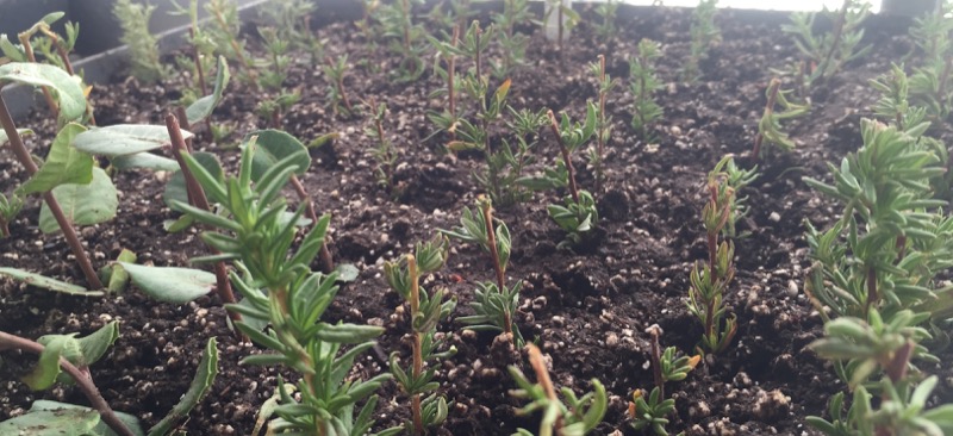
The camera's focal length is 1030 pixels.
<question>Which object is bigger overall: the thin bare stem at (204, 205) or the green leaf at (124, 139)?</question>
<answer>The thin bare stem</answer>
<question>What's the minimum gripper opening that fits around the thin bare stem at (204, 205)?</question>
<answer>About 0.004m</answer>
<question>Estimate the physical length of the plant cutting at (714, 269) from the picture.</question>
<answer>About 0.060m</answer>
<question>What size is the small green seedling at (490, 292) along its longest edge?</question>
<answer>About 0.052m</answer>
